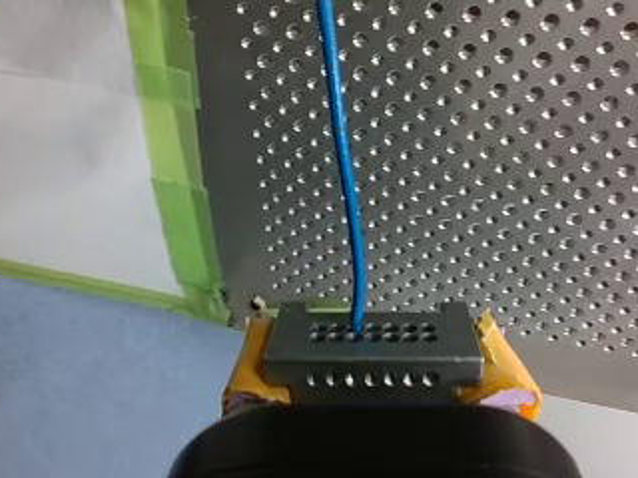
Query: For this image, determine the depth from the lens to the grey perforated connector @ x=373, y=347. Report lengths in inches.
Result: I'd say 4.5 in.
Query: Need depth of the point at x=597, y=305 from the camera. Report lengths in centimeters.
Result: The point at x=597, y=305 sits about 41.3 cm away.
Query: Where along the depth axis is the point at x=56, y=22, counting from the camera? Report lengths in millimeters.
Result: I'd estimate 405 mm.
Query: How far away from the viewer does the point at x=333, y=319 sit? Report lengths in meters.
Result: The depth is 0.126 m.
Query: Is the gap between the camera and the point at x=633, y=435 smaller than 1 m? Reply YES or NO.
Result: YES
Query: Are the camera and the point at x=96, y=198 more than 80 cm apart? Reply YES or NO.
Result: NO
